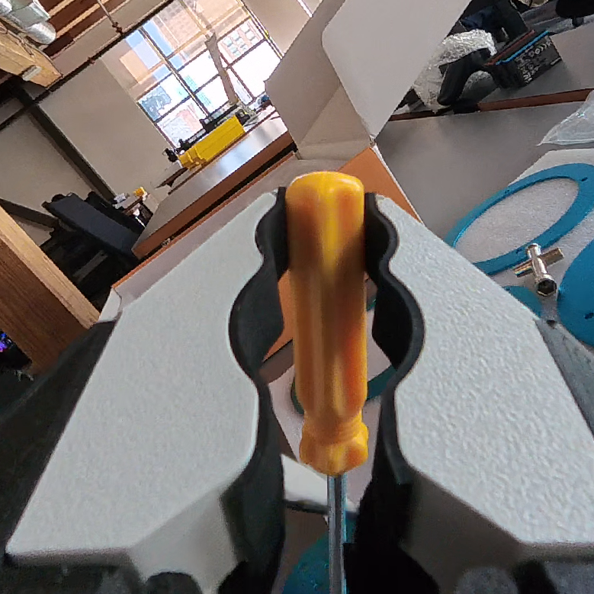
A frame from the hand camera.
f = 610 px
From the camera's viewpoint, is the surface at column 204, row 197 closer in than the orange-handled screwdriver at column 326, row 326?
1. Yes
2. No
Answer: 2
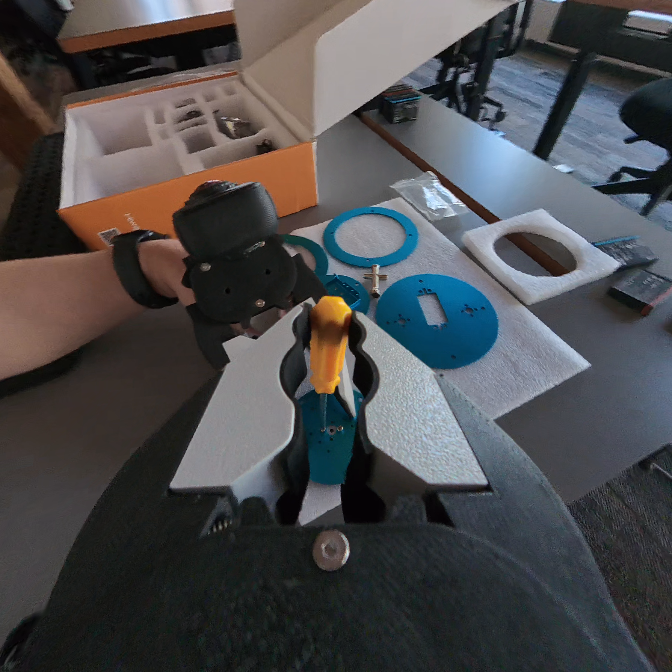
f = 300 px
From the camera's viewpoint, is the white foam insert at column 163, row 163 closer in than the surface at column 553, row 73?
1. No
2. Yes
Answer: 2
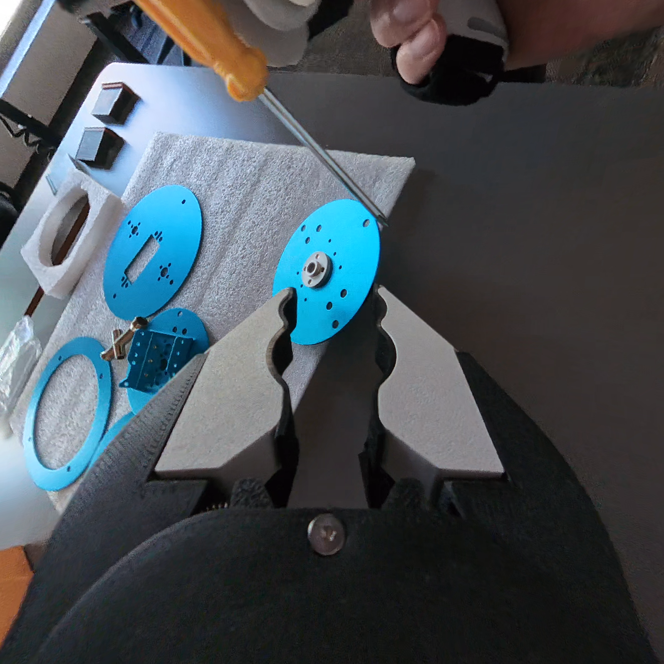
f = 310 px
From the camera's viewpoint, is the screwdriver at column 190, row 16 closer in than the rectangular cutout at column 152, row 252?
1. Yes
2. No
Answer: 1
